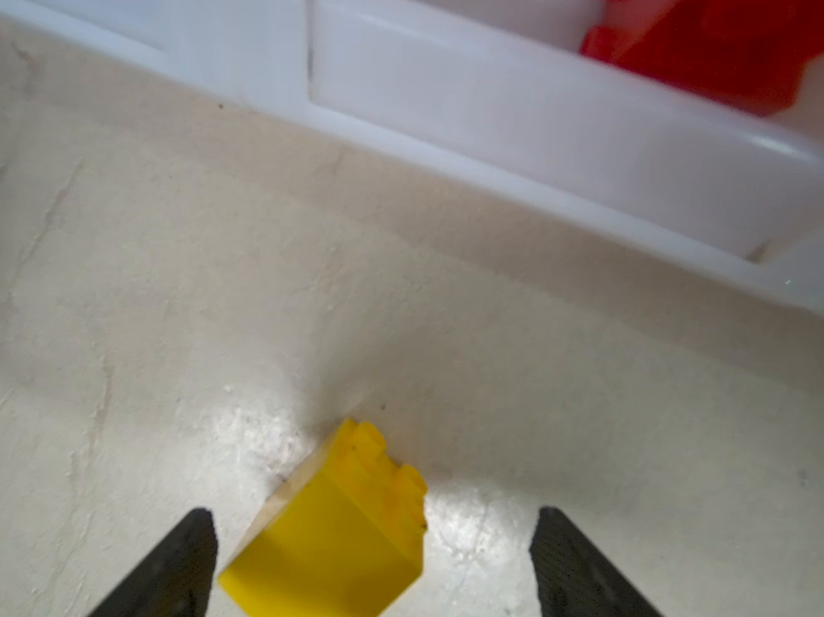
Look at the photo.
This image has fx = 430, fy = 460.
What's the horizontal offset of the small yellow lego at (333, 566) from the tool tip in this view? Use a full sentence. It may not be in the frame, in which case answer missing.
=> Relative to the jaws, the side-to-side position of the small yellow lego at (333, 566) is 0.9 centimeters left.
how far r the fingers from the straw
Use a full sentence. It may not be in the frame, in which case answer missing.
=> missing
